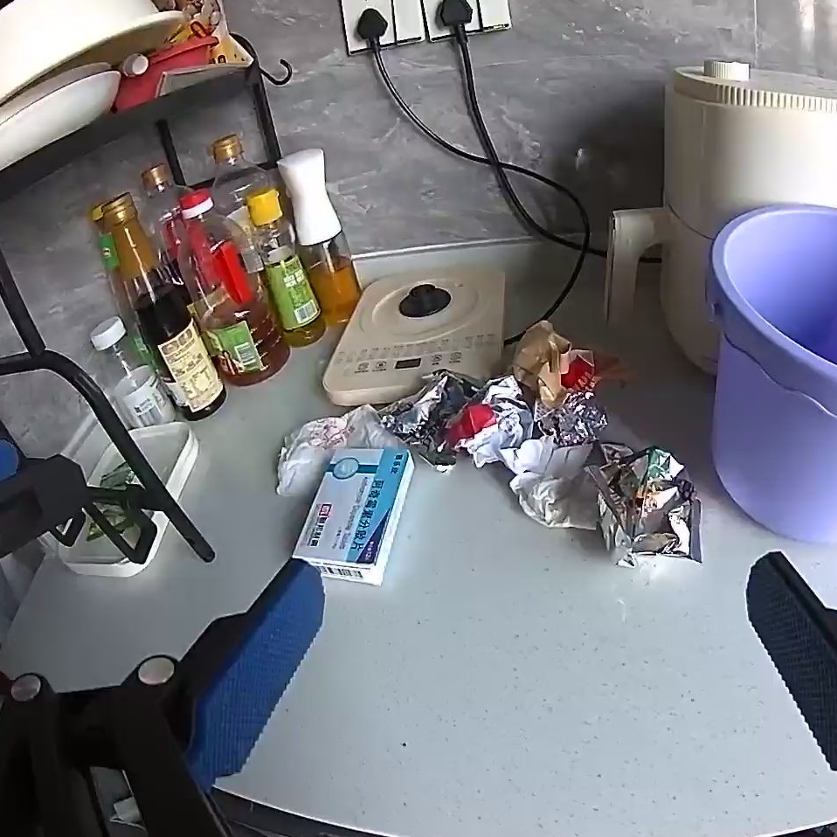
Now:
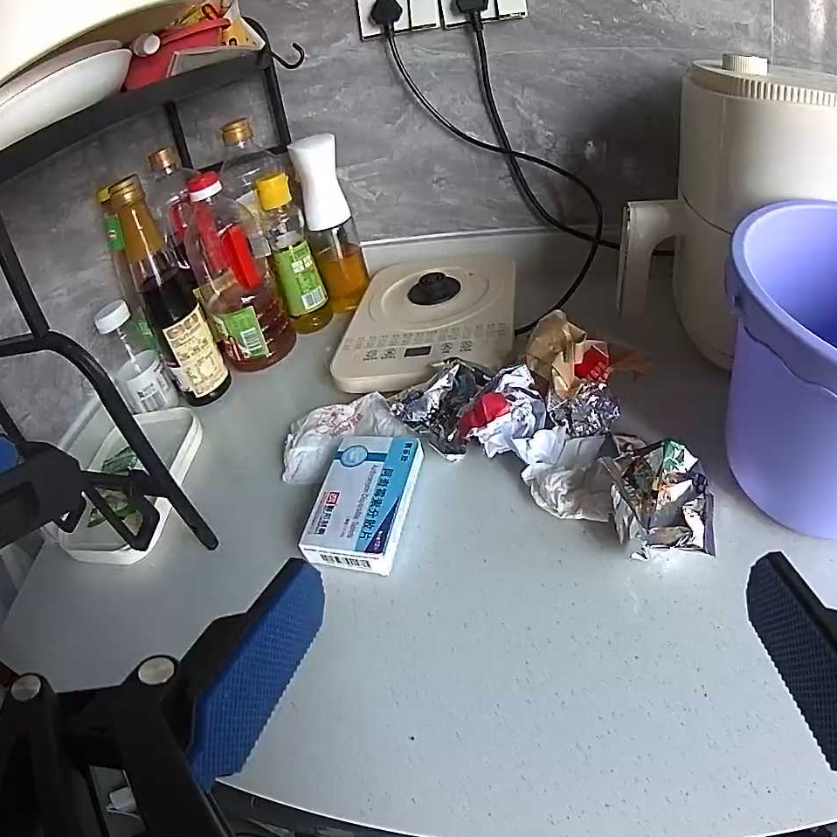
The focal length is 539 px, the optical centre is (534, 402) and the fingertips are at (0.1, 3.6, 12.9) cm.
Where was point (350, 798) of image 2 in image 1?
[344, 801]
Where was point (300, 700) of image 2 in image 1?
[295, 704]
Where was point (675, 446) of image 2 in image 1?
[661, 453]
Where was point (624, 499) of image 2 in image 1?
[609, 507]
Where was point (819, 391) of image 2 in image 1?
[799, 398]
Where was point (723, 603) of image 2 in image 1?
[709, 608]
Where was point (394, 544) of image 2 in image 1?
[385, 554]
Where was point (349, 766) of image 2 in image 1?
[343, 771]
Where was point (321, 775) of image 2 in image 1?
[316, 779]
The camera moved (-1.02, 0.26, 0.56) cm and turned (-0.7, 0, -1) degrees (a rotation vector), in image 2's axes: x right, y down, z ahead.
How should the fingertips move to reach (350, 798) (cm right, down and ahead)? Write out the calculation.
Match in image 1: (344, 801)
Lens distortion: too large to triangulate
Estimated depth: about 23.1 cm
Right of the camera: about -10.4 cm
Down from the camera: about 22.5 cm
From the fingertips = (right, down, depth) - fingertips = (-10.4, 22.5, 23.1) - (0.1, 3.6, 12.9) = (-10.5, 18.9, 10.2) cm
Between the fingers? no
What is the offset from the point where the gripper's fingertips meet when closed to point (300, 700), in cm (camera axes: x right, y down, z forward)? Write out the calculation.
Match in image 1: (295, 704)
Lens distortion: too large to triangulate
Estimated depth: about 27.7 cm
Right of the camera: about -14.7 cm
Down from the camera: about 18.7 cm
From the fingertips = (right, down, depth) - fingertips = (-14.7, 18.7, 27.7) - (0.1, 3.6, 12.9) = (-14.8, 15.1, 14.8) cm
Between the fingers? no
